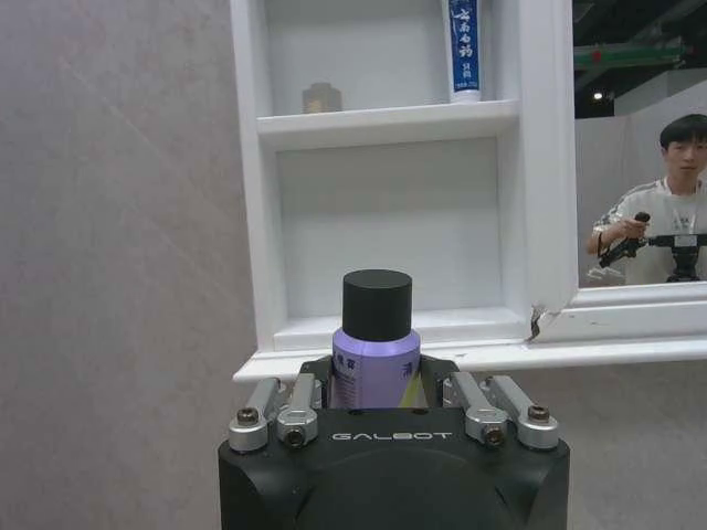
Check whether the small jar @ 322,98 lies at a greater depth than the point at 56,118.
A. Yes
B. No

B

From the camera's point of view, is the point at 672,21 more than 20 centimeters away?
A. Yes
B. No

A

